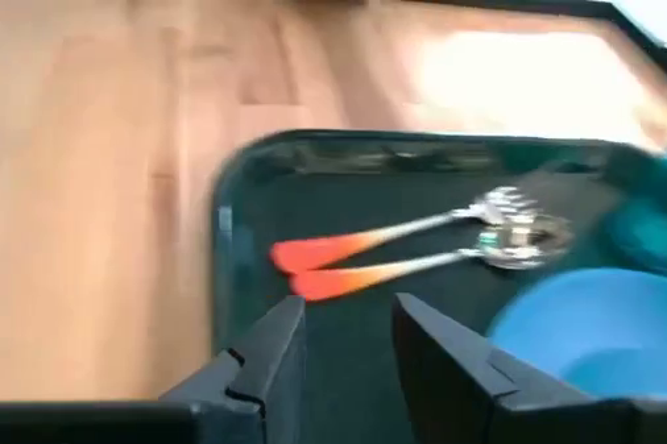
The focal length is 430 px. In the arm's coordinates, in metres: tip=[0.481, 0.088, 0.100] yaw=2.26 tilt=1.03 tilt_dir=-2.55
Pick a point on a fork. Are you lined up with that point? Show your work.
Fork: at (411, 227)
Spot straight below the gripper: (302, 422)
Gap right in the picture: about 0.067 m
Gap up in the picture: about 0.117 m
Picture right, in the arm's axes = (cos(yaw), sin(yaw)) = (cos(2.26), sin(2.26)) = (-0.636, 0.772)
Picture up, in the arm's axes = (-sin(yaw), cos(yaw)) = (-0.772, -0.636)
Move = gap right * picture right + gap up * picture up = 0.067 * (-0.636, 0.772) + 0.117 * (-0.772, -0.636) = (-0.133, -0.023) m
Goal = tip + move = (0.481, 0.088) + (-0.133, -0.023) = (0.348, 0.065) m
Distance to move = sqrt((-0.133)^2 + (-0.023)^2) = 0.135 m
Lined up (within 0.02 m)? 0.135 >= 0.02, so no
